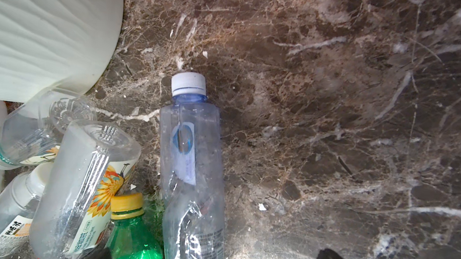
Operator: What's the depth to the yellow cap near [123, 203] (mm)? Roughly is fine. Number only.
Robot: 196
Operator: I'm about to grab the yellow cap near [123, 203]. How wide is it (mm)? Roughly is fine. Number only.
Robot: 29
Operator: So how far away from us is the white cap near [188, 83] in this picture (mm)? Roughly is fine. Number only.
Robot: 181
